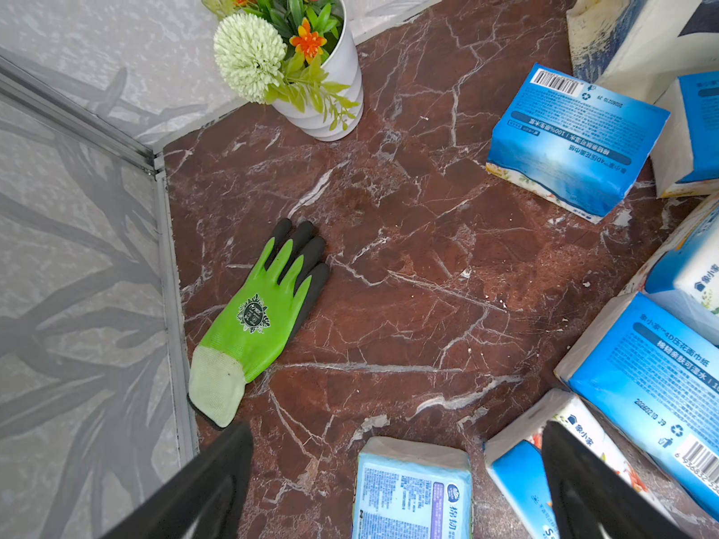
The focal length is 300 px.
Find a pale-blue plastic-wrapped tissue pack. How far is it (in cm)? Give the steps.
Location: (414, 483)
Endpoints: (356, 487), (472, 488)
Size in the image = √((472 − 356)² + (488 − 487)²) = 116 px
Real size ≈ 9.9 cm
Depth = focal length × real size / size in the image = 300 × 9.9 / 116 = 25.6 cm
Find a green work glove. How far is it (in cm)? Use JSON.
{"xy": [246, 337], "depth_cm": 36.5}
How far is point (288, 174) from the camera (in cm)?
42.4
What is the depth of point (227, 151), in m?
0.456
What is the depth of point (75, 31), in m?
0.357
